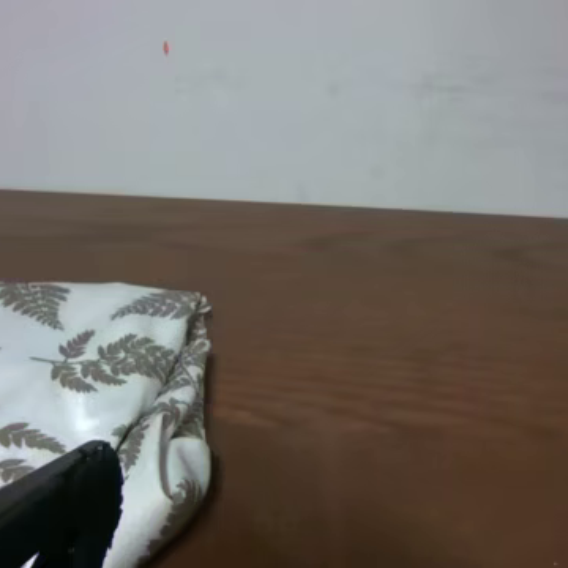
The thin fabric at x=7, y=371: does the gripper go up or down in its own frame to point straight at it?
down
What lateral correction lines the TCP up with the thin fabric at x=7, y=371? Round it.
left by 18 cm
